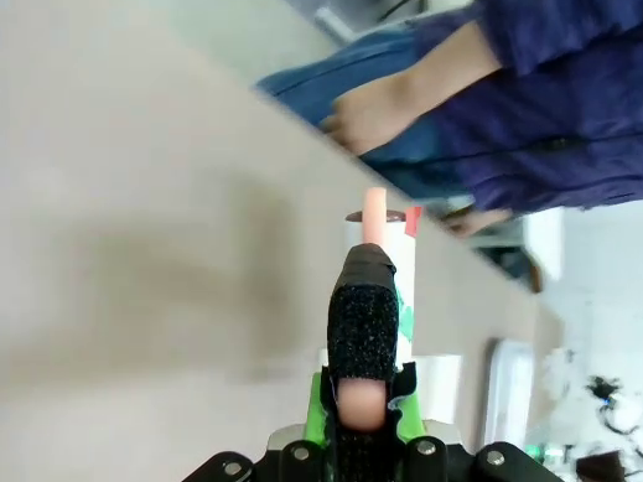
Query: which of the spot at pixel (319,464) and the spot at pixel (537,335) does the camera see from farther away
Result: the spot at pixel (537,335)
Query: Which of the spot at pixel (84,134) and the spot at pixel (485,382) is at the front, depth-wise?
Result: the spot at pixel (84,134)
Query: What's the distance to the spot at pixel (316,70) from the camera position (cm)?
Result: about 69.1 cm
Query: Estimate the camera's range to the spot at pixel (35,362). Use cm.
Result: about 17.7 cm
